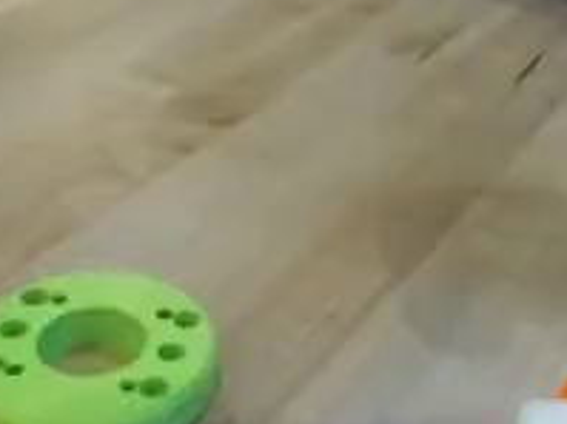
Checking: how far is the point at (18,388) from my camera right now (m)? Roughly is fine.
0.37 m.

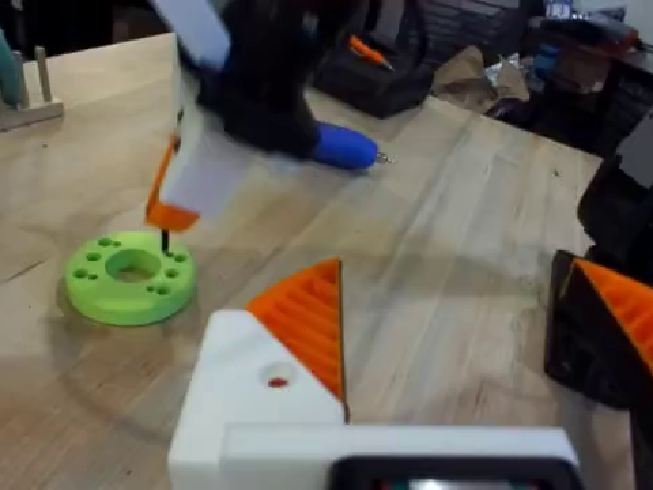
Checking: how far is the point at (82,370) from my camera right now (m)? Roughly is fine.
0.31 m.

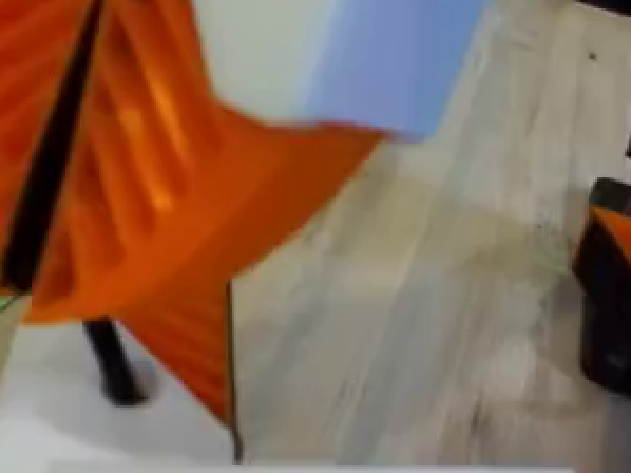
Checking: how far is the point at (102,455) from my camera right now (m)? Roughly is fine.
0.09 m.

